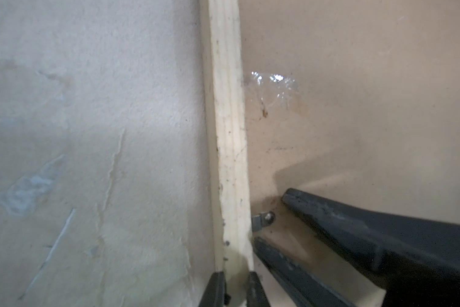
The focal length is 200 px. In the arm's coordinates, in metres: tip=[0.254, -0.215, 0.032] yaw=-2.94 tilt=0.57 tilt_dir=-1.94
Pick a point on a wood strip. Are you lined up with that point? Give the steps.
Wood strip: pixel (228, 219)
Going straight down, the gripper lands at: (233, 285)
Gap right in the image: about -0.002 m
Gap up in the image: about 0.028 m
Image right, in the arm's axes = (cos(yaw), sin(yaw)) = (cos(-2.94), sin(-2.94)) = (-0.980, -0.200)
Image up, in the arm's axes = (-sin(yaw), cos(yaw)) = (0.200, -0.980)
Move = gap right * image right + gap up * image up = -0.002 * (-0.980, -0.200) + 0.028 * (0.200, -0.980) = (0.008, -0.027) m
Target = tip + move = (0.254, -0.215) + (0.008, -0.027) = (0.262, -0.242) m
Length of the move = sqrt(0.008^2 + (-0.027)^2) = 0.028 m
Lined up (within 0.02 m)? 0.028 >= 0.02, so no
